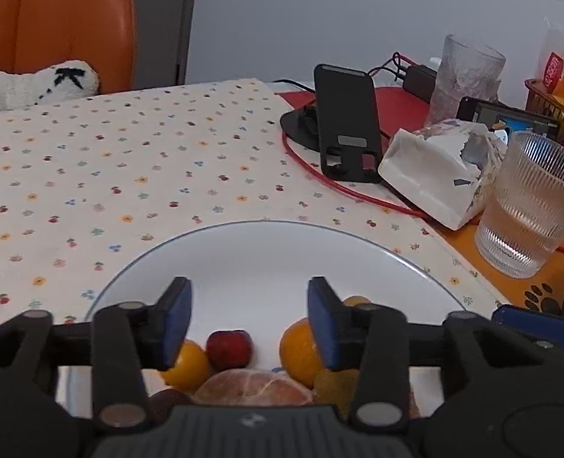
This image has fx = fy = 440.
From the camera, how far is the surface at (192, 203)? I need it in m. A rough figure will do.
0.32 m.
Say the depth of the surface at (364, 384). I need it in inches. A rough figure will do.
3 in.
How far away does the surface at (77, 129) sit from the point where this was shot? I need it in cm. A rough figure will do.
37 cm.
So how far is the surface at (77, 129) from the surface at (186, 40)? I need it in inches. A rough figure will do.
59 in.
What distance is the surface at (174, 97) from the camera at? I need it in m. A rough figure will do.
0.46 m.
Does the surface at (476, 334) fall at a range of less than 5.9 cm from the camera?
No.
